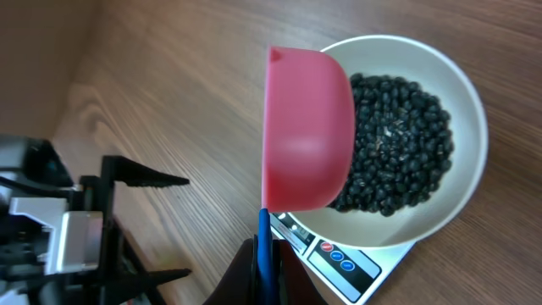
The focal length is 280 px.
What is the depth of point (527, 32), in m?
0.242
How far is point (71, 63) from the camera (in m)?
0.724
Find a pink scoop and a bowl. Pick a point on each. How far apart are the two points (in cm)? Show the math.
Pink scoop: pixel (309, 119), depth ≈ 10.5 cm
Bowl: pixel (375, 54), depth ≈ 23.4 cm
Difference in the image plane ≈ 10.4 cm
Depth difference = 23.4 - 10.5 = 12.9 cm
Total distance = √(difference in the image plane² + depth difference²) = √(10.4² + 12.9²) = 16.6 cm
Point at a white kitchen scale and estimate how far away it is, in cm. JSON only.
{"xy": [352, 270], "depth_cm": 29.0}
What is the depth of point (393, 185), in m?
0.244
